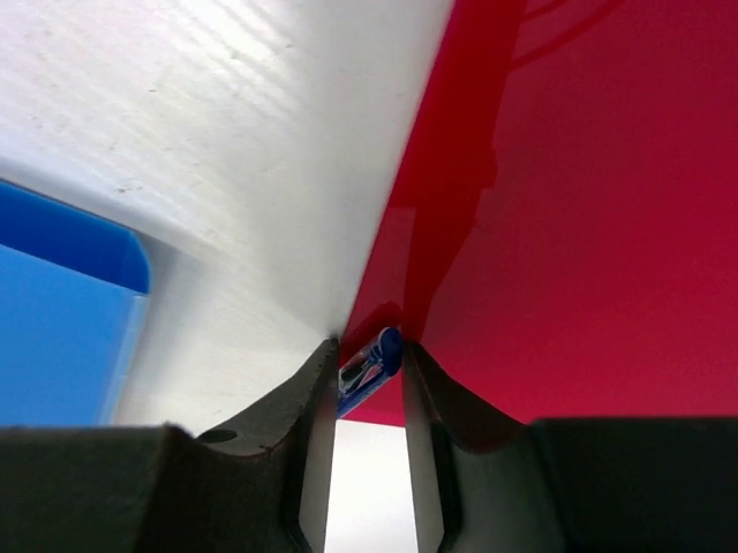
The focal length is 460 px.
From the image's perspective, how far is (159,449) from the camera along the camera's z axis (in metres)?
0.034

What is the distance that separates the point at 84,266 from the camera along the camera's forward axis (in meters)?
0.108

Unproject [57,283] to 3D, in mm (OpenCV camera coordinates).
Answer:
(-80, 1, 113)

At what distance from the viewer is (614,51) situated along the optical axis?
0.082 m

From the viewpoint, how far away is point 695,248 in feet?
0.381

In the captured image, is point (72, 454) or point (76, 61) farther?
point (76, 61)

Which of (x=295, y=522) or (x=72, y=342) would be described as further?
(x=72, y=342)

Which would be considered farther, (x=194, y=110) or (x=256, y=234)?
(x=256, y=234)

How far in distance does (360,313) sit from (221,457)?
98 millimetres

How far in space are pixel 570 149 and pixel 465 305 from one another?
55 millimetres

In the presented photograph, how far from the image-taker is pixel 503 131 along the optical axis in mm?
95

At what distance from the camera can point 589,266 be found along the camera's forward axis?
0.123 meters

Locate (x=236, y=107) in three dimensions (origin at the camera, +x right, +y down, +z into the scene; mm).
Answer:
(-29, -36, 93)

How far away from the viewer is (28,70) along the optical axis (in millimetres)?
89

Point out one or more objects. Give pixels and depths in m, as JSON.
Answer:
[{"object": "red folder", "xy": [575, 207], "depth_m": 0.109}, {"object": "blue pen", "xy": [370, 362], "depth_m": 0.141}]

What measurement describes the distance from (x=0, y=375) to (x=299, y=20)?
149mm

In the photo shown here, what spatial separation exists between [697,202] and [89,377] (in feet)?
0.583

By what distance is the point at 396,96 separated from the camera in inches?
3.58
